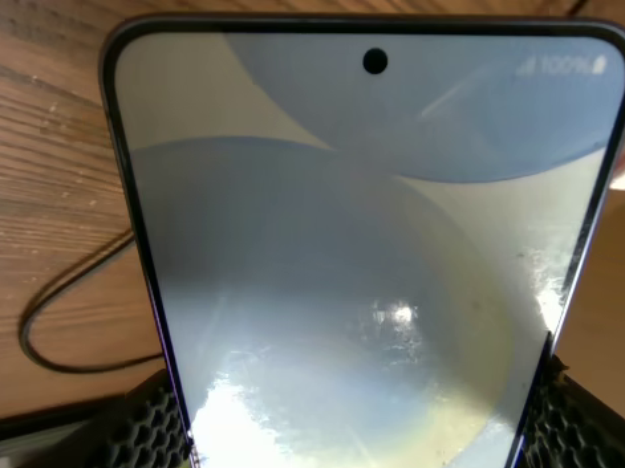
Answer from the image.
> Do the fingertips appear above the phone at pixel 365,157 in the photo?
No.
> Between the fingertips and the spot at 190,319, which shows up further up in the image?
The spot at 190,319 is further up in the image.
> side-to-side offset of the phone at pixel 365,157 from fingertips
0.5cm to the right, more or less.
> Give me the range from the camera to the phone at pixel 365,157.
The phone at pixel 365,157 sits about 6.6cm away.
